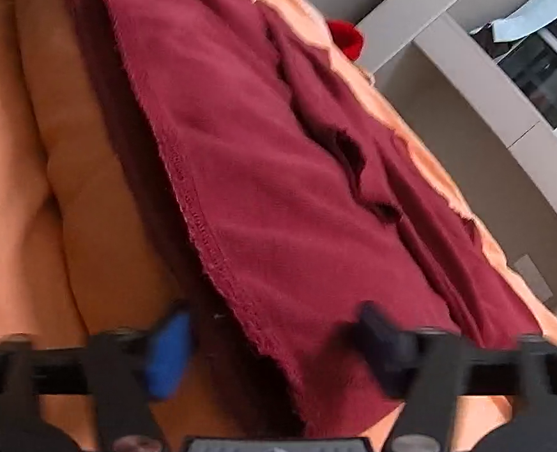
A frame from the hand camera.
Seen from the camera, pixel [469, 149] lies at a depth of 2.32 meters.
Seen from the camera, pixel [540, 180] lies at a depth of 1.68 meters.
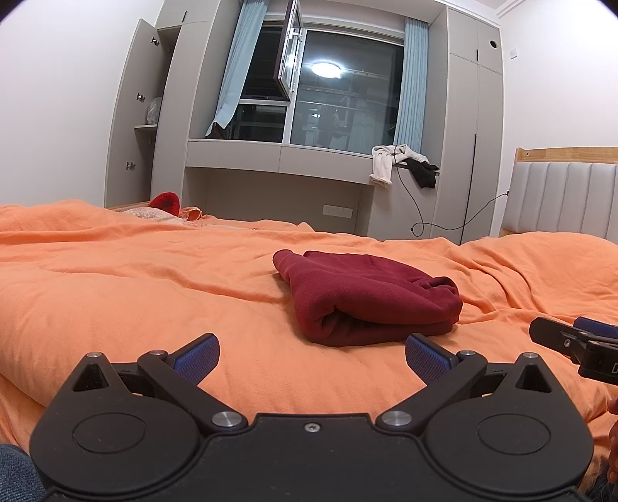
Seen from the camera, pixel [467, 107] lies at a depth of 1.72 meters.
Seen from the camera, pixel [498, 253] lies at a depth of 0.66 meters.
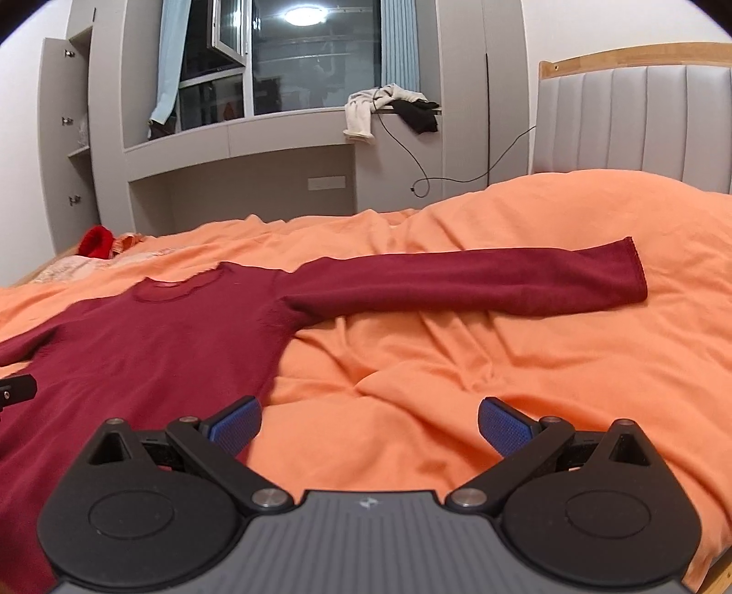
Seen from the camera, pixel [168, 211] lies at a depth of 2.01 meters.
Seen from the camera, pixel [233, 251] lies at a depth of 0.61 meters.
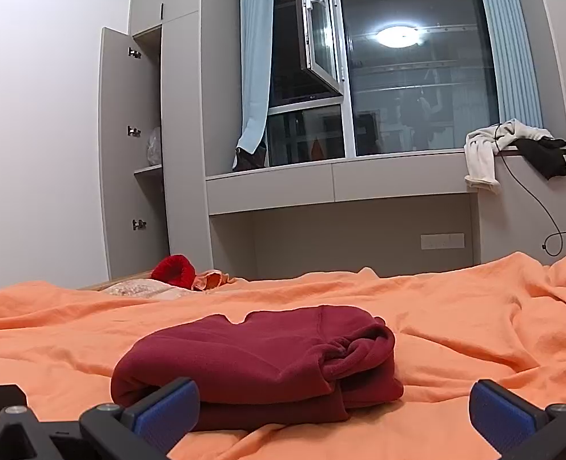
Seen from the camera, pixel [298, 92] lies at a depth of 2.79 meters.
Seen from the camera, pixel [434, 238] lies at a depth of 2.32 meters.
